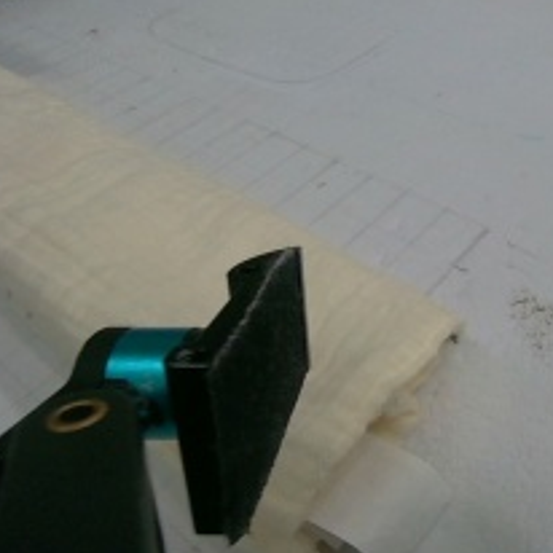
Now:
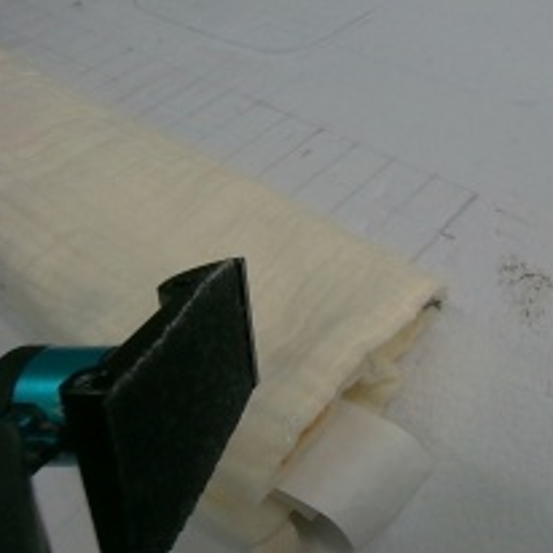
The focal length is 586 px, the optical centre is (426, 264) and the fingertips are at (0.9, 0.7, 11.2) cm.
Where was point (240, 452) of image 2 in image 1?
[278, 486]
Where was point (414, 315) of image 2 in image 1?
[436, 351]
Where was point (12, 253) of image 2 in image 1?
[46, 286]
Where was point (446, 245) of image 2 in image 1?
[460, 278]
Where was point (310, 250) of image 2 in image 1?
[332, 286]
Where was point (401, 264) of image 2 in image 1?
[419, 299]
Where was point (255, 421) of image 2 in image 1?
[291, 457]
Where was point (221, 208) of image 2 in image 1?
[245, 241]
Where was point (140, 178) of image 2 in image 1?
[165, 210]
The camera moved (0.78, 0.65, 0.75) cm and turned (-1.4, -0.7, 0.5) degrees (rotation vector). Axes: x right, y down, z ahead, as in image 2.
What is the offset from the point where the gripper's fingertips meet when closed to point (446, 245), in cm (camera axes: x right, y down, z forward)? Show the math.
Same point in image 1: (460, 278)
Lens distortion: small
Corrected for the turn = (460, 278) rotated by (1.4, 0.7, -0.5) degrees = (467, 263)
Parallax in x = 467 - 446 = 21 px
Pixels from centre = 467 - 426 = 41 px
Depth = (focal length * move right - pixels from centre * move ahead) / parallax = (586 * 0.78 - 41 * 0.75) / 21 = (457.08 - 30.75) / 21 = 426.33 / 21 = 20.3 cm
Right of the camera = (x - centre x) * depth / focal length = (446 - 426) * 20.3 / 586 = 0.7 cm
Down from the camera = (y - centre y) * depth / focal length = (245 - 264) * 20.3 / 586 = -0.7 cm
From the fingertips = (right, down, depth) - fingertips = (0.7, -0.7, 20.3) - (0.9, 0.7, 11.2) = (-0.2, -1.4, 9.1) cm
Between the fingers? no
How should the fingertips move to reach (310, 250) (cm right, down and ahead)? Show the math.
Same point in image 1: (332, 286)
Lens distortion: small
Corrected for the turn = (332, 286) rotated by (1.4, 0.7, -0.5) degrees = (340, 272)
Parallax in x = 340 - 310 = 30 px
Pixels from centre = 340 - 426 = -86 px
Depth = (focal length * move right - pixels from centre * move ahead) / parallax = (586 * 0.78 - (-86) * 0.75) / 30 = (457.08 - (-64.5)) / 30 = 521.58 / 30 = 17.4 cm
Right of the camera = (x - centre x) * depth / focal length = (310 - 426) * 17.4 / 586 = -3.4 cm
Down from the camera = (y - centre y) * depth / focal length = (250 - 264) * 17.4 / 586 = -0.4 cm
From the fingertips = (right, down, depth) - fingertips = (-3.4, -0.4, 17.4) - (0.9, 0.7, 11.2) = (-4.3, -1.1, 6.2) cm
Between the fingers? no
